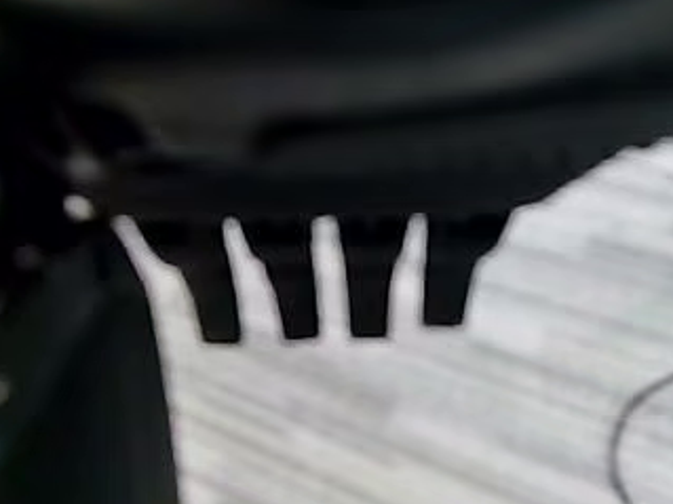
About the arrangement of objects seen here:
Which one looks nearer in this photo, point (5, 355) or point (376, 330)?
point (5, 355)

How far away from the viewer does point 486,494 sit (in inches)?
21.97

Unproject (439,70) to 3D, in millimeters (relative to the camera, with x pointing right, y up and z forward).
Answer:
(9, 16, 58)

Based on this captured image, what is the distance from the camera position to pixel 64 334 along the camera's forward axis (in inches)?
2.83

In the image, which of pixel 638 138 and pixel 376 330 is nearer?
pixel 638 138

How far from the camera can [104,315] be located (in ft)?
0.253

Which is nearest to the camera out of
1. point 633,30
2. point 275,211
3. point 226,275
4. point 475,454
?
point 633,30

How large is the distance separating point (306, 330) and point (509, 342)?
19.60 inches

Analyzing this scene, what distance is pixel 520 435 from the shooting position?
0.569 meters

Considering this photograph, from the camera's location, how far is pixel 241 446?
26.40 inches

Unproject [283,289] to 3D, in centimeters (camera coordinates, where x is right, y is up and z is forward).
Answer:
(-1.1, -0.8, 13.0)

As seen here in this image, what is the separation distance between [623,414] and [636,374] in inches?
1.51

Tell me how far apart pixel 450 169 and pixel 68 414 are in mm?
51

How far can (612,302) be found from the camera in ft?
1.925

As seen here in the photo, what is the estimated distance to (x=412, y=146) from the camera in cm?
6.6

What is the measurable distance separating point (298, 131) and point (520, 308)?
58.9 cm

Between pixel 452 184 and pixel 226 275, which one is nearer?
pixel 452 184

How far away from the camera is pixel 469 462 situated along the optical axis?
575mm

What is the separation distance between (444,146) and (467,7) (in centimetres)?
1.5

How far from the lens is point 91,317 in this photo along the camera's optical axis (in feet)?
0.246

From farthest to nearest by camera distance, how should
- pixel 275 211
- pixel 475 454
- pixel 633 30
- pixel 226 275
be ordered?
pixel 475 454 > pixel 226 275 > pixel 275 211 > pixel 633 30

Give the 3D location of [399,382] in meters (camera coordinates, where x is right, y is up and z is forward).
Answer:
(0.064, -0.135, 0.633)
